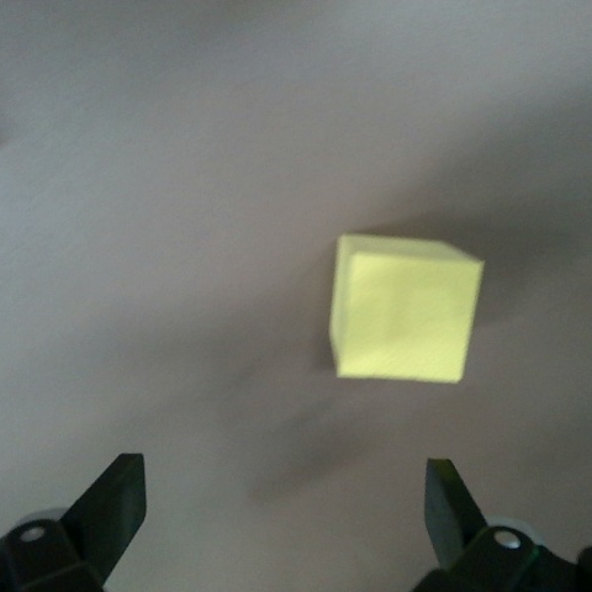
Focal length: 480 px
how far from the yellow block at x=406, y=292 are the gripper tips right now
Use metres. Return JSON.
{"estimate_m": 0.099}
